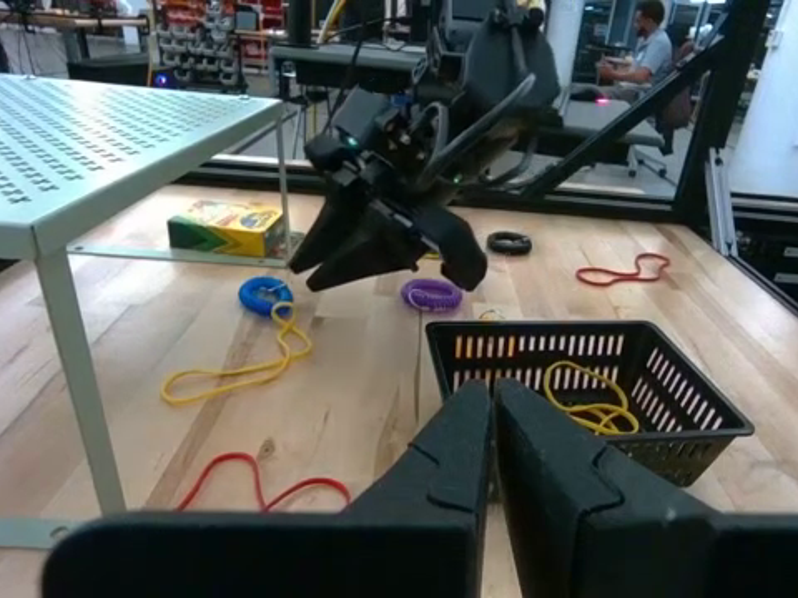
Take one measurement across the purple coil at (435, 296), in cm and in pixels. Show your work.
True span ≈ 5.6 cm
Edges: (401, 296), (463, 296)
Span in pixels = 463 − 401 = 62 px
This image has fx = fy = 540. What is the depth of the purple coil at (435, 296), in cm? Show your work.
Distance from the camera = focal length × true span / span in pixels = 540 × 5.6 / 62 = 48.8 cm
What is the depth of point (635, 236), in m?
0.70
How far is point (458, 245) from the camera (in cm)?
36.0
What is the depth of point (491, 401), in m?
0.09
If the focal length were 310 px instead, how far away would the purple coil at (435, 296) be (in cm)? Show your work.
Distance from the camera = focal length × true span / span in pixels = 310 × 5.6 / 62 = 28.0 cm
